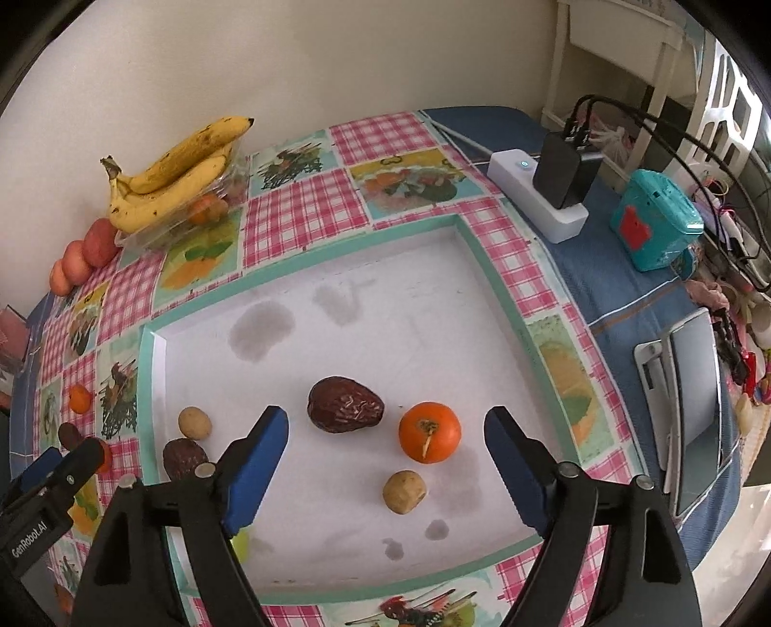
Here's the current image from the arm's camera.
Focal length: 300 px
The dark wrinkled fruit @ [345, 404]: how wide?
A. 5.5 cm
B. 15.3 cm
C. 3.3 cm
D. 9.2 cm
C
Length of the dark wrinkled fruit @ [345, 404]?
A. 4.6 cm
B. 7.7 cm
A
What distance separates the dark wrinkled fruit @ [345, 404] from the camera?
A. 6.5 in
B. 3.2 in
A
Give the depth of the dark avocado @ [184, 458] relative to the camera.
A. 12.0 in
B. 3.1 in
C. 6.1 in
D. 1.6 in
C
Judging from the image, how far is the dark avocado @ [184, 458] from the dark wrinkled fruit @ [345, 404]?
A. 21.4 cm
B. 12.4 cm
B
